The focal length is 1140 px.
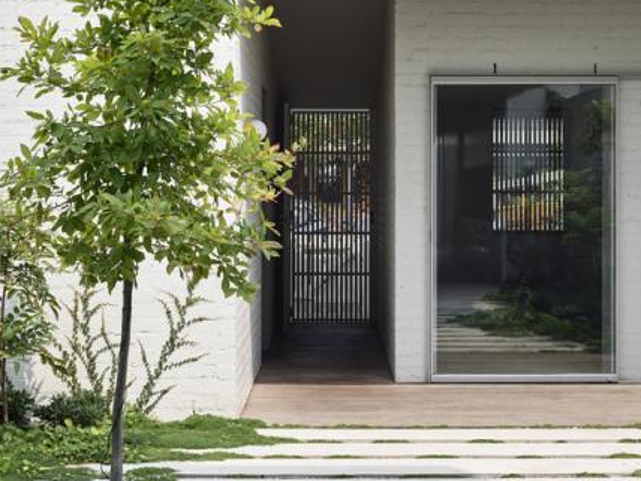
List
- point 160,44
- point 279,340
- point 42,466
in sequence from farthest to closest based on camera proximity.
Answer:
point 279,340 > point 42,466 > point 160,44

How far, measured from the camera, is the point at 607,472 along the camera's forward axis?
5888 millimetres

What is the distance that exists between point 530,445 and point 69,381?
277 cm

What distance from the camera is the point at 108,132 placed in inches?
176

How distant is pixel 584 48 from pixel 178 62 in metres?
4.54

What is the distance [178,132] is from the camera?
14.8 feet

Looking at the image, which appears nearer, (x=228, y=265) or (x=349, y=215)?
(x=228, y=265)

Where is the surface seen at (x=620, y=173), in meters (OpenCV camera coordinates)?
(2.19, -0.49, 8.23)

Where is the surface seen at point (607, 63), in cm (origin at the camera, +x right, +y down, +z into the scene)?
(210, -129, 820)

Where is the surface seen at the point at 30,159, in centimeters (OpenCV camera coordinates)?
(-115, -32, 454)

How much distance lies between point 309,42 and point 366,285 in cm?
286

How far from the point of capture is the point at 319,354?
406 inches

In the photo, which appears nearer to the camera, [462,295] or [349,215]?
[462,295]

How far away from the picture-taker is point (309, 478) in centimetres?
579

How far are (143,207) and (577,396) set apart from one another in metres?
4.52

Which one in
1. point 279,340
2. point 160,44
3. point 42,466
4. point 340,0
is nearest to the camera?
point 160,44

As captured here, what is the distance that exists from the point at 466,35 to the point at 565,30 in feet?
2.39

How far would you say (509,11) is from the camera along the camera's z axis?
322 inches

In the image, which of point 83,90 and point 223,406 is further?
point 223,406

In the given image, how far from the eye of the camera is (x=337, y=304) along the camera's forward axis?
41.6 feet

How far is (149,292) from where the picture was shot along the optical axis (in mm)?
7122

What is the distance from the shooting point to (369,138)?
12.3 metres

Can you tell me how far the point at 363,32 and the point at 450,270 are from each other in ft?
10.8
